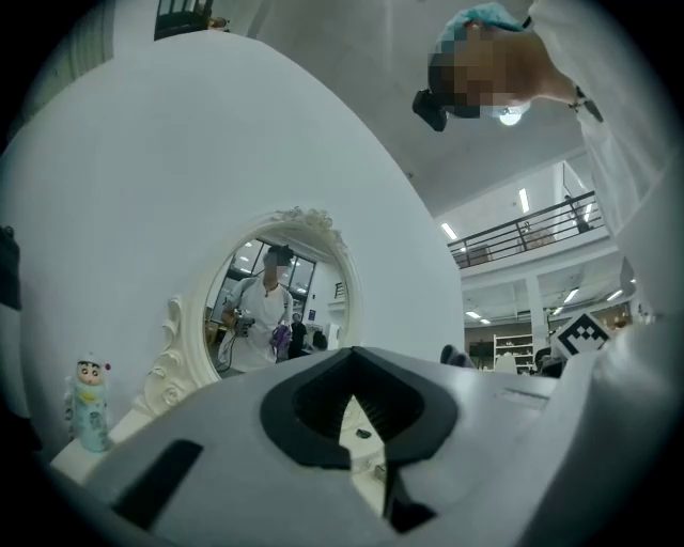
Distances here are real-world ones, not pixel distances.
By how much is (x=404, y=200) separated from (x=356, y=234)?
2.475ft

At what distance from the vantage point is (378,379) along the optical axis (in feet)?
0.259

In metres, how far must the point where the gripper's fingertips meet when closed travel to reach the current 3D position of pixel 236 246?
0.458

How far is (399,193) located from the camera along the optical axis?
1160 millimetres

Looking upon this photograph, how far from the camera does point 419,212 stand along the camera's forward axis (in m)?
1.338

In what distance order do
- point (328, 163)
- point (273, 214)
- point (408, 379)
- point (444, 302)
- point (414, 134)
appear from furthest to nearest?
point (414, 134)
point (444, 302)
point (328, 163)
point (273, 214)
point (408, 379)

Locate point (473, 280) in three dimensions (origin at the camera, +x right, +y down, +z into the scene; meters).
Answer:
(2.749, 0.182, 2.960)

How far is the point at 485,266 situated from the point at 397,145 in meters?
3.549

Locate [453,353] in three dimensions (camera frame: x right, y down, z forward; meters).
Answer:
(0.138, 0.104, 0.173)

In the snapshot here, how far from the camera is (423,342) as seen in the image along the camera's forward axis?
0.857 meters

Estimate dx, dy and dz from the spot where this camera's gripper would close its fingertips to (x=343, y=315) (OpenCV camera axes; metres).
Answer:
(-0.019, 0.111, 0.484)

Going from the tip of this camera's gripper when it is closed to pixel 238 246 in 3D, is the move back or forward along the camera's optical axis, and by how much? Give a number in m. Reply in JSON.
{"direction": "forward", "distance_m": 0.308}

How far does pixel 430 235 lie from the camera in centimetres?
134.6

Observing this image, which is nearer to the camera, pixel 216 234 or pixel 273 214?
pixel 216 234

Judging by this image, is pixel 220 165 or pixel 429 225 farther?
pixel 429 225

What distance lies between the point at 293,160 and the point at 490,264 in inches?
153.52

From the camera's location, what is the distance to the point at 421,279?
1.009 meters

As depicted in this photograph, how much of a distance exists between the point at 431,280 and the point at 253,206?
116.4 centimetres

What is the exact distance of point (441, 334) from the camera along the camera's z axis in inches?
41.05

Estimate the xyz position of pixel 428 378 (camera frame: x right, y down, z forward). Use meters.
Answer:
(0.039, 0.051, 0.064)

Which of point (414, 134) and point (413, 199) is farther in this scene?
point (414, 134)

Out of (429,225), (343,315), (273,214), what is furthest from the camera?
(429,225)

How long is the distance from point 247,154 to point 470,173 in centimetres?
497.4

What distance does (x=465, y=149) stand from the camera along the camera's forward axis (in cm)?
281.9

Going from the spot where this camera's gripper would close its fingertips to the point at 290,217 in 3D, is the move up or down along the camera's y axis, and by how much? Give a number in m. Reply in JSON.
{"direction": "up", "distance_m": 0.236}

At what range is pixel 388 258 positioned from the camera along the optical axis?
0.820 meters

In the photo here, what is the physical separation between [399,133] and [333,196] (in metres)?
4.075
